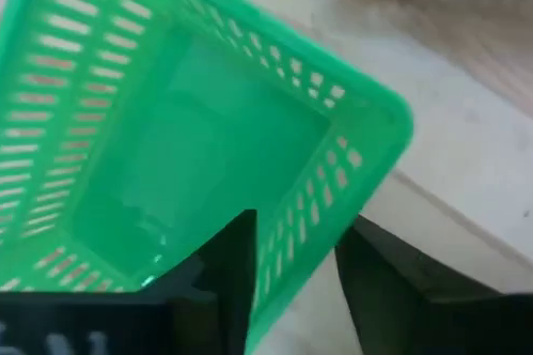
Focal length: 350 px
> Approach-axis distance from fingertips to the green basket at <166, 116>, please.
approx. 5.0 cm
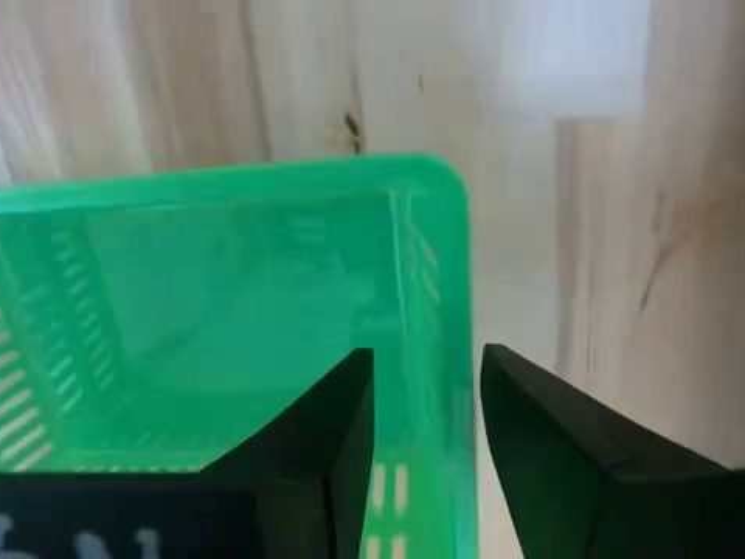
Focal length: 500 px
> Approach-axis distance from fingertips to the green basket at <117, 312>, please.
approx. 4.4 cm
